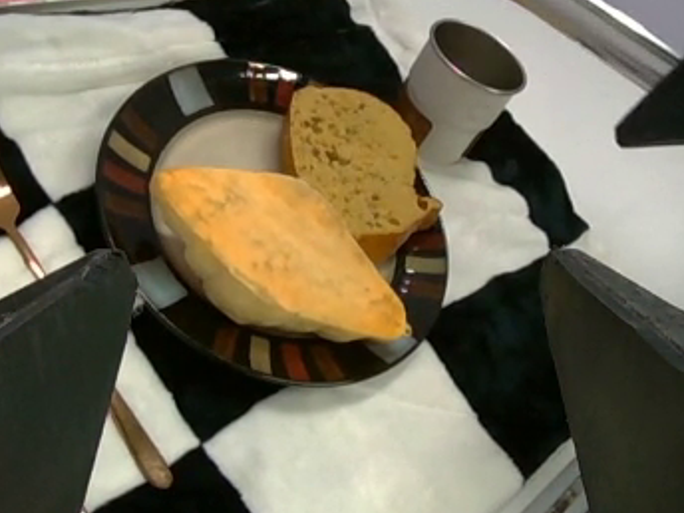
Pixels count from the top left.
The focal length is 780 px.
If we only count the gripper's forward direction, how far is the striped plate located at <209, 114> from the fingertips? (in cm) Around 25.6 centimeters forward.
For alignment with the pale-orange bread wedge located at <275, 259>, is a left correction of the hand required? Yes
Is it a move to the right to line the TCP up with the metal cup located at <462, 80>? Yes
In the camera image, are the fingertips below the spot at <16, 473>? No.
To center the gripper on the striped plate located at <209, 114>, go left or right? Left, judging by the image.
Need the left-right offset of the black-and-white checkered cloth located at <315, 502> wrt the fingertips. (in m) From here, 0.018 meters to the left.
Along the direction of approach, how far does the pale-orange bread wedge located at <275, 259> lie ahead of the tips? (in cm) About 13.8 centimeters, forward only.
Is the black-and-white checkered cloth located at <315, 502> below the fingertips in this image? Yes.
